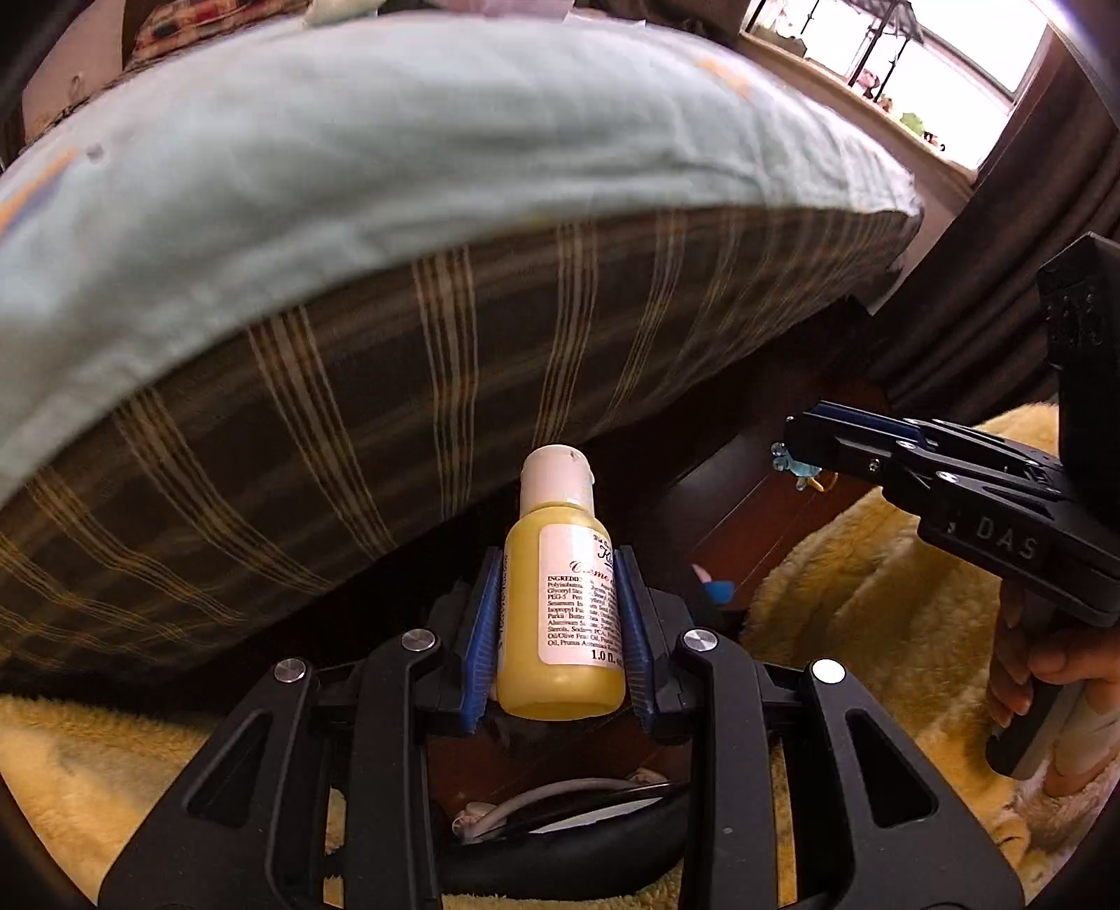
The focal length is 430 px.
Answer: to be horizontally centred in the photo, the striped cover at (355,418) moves right.
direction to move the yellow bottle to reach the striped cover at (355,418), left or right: left
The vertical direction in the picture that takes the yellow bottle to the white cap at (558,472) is up.
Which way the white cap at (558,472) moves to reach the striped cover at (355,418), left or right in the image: left.
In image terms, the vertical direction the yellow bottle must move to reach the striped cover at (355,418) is up.
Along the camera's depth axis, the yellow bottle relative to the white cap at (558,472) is closer.
